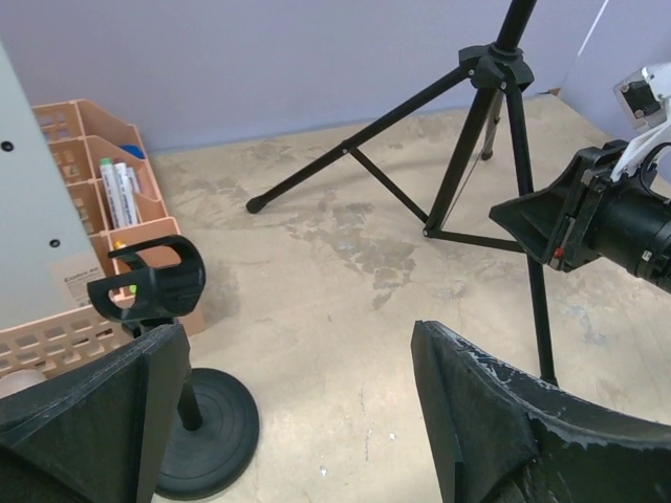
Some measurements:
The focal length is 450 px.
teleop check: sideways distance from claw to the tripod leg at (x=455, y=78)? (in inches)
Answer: 5.1 in to the right
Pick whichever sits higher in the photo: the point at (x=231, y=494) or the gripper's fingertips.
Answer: The gripper's fingertips
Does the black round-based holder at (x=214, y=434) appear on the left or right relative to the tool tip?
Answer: Left
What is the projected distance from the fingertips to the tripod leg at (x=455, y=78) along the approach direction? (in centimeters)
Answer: Around 32.0 cm
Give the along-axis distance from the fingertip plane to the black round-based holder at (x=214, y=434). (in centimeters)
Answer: Around 6.4 cm
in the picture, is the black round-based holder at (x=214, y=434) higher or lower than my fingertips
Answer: Lower
